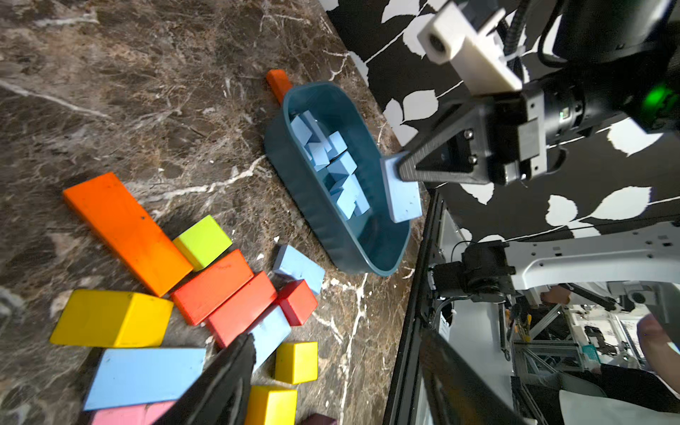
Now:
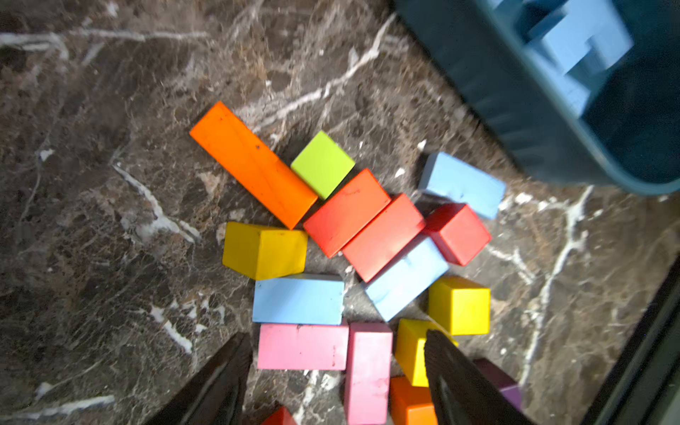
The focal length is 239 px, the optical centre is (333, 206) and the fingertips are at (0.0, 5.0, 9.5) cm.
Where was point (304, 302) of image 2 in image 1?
[159, 375]
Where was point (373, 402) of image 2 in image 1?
out of view
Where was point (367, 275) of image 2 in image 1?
[228, 340]
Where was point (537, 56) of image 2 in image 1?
[335, 202]
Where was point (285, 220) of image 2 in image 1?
[156, 287]
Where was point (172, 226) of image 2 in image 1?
out of view
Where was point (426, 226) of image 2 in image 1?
[277, 297]
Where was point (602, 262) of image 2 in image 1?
[375, 325]
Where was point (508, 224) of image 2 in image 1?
[327, 299]
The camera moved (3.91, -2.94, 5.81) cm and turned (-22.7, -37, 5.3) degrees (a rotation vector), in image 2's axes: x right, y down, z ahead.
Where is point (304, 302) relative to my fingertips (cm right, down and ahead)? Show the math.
Match in image 1: (159, 375)
Lens distortion: small
Without the rotation = (159, 375) rotated by (22.7, 37, -5.3) degrees = (356, 246)
Parallax in y = 246 - 302 = -56 px
Pixels from centre = 246 - 206 = 40 px
Depth = (focal length * move down - pixels from centre * move ahead) / parallax = (239 * (-2.94) - 40 * 5.81) / (-56) = (-702.66 - 232.4) / (-56) = -935.06 / (-56) = 16.7 cm
Right of the camera ~ -2.1 cm
Down from the camera ~ 6.3 cm
Offset = (right, down, depth) - fingertips = (-2.1, 6.3, 16.7) - (0.0, 5.0, 9.5) = (-2.1, 1.3, 7.2) cm
Would the fingertips close on that exact spot? no
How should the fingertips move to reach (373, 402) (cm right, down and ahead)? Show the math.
Match in image 1: out of view, so can't triangulate
Depth by eye ~ 16.6 cm
Right of the camera ~ 2.8 cm
Down from the camera ~ 12.8 cm
Offset = (right, down, depth) - fingertips = (2.8, 12.8, 16.6) - (0.0, 5.0, 9.5) = (2.8, 7.8, 7.1) cm
Would the fingertips close on that exact spot? no
